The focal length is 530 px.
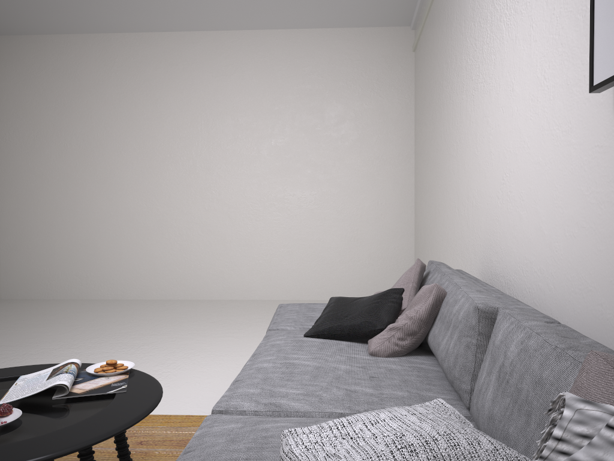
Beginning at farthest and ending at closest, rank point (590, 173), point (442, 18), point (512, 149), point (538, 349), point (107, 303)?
point (107, 303)
point (442, 18)
point (512, 149)
point (590, 173)
point (538, 349)

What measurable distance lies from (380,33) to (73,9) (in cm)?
337

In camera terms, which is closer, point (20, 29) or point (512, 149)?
point (512, 149)

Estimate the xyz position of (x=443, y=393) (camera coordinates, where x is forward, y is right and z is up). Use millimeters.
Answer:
(1745, 378, -533)

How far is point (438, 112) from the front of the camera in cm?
446

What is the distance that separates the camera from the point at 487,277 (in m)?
2.84

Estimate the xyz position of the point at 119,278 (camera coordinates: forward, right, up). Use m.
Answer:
(6.48, -2.55, -0.57)

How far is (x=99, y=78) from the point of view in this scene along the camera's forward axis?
641 centimetres

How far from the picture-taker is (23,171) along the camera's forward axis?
650cm

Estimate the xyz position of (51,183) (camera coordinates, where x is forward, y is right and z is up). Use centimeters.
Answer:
(648, -337, 58)

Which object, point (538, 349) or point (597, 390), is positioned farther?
point (538, 349)

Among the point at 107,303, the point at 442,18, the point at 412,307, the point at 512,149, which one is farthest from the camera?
the point at 107,303

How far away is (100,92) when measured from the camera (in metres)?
6.42

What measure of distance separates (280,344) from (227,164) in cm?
436

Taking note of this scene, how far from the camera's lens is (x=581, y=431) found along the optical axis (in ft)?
1.94

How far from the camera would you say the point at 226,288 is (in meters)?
6.42

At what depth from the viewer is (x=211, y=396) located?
3.02 m

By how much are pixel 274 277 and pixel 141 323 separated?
69.8 inches

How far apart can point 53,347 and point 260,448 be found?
11.4ft

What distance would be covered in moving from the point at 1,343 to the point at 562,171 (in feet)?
14.4

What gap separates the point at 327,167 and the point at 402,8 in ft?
6.30

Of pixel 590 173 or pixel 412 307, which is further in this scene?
pixel 412 307

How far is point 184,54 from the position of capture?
6352mm
